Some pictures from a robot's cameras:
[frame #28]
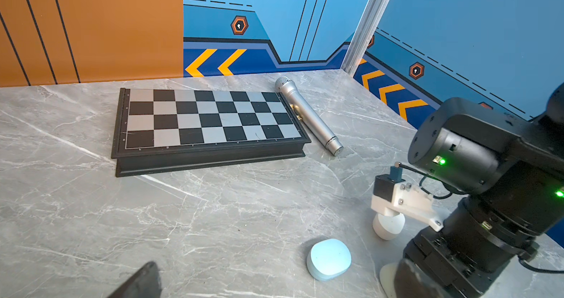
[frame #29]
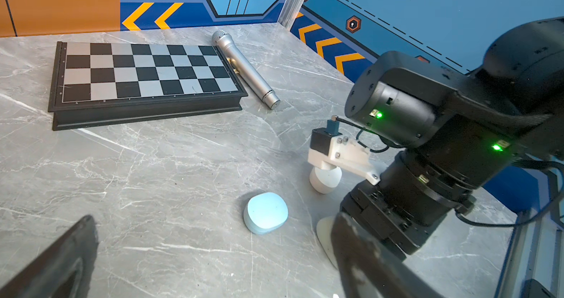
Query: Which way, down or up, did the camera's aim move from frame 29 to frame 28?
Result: Up.
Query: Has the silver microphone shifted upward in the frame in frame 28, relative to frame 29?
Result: No.
